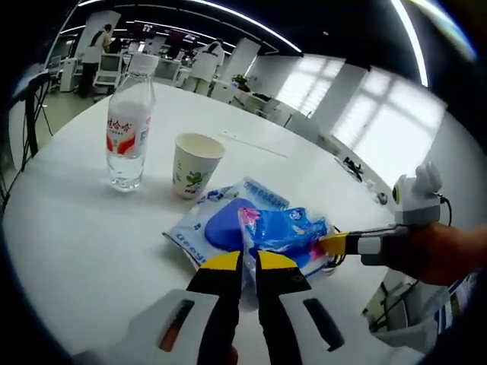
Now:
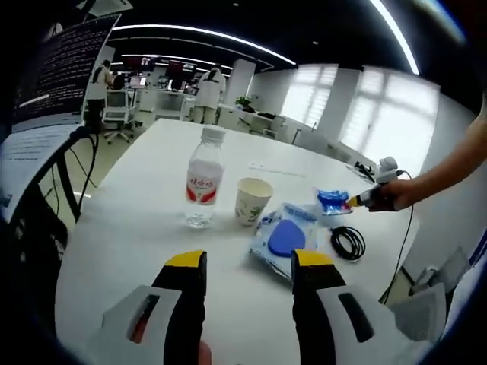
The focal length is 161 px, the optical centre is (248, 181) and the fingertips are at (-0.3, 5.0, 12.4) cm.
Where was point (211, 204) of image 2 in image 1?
[131, 158]
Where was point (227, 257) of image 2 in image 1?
[143, 235]
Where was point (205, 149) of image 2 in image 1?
[129, 84]
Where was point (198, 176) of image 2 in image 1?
[115, 115]
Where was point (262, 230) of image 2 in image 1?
[203, 206]
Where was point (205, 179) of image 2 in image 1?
[122, 119]
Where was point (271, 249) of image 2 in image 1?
[207, 235]
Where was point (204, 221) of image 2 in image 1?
[128, 182]
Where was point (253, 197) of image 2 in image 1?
[190, 156]
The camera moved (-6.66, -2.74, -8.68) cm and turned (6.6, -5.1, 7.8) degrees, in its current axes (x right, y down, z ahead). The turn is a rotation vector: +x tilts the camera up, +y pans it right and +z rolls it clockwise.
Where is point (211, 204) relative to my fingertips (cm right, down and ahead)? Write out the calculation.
In image 1: (131, 158)
Lens distortion: too large to triangulate
Depth by eye ≈ 25.3 cm
Right of the camera ≈ -6.1 cm
Down from the camera ≈ 3.7 cm
From the fingertips = (right, down, depth) - fingertips = (-6.1, 3.7, 25.3) - (-0.3, 5.0, 12.4) = (-5.8, -1.3, 12.9) cm
Between the fingers? no
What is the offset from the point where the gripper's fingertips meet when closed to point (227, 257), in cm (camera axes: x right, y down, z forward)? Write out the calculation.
In image 1: (143, 235)
Lens distortion: too large to triangulate
Depth by eye ≈ 24.1 cm
Right of the camera ≈ -3.4 cm
Down from the camera ≈ 12.3 cm
From the fingertips = (right, down, depth) - fingertips = (-3.4, 12.3, 24.1) - (-0.3, 5.0, 12.4) = (-3.1, 7.3, 11.7) cm
Between the fingers? no
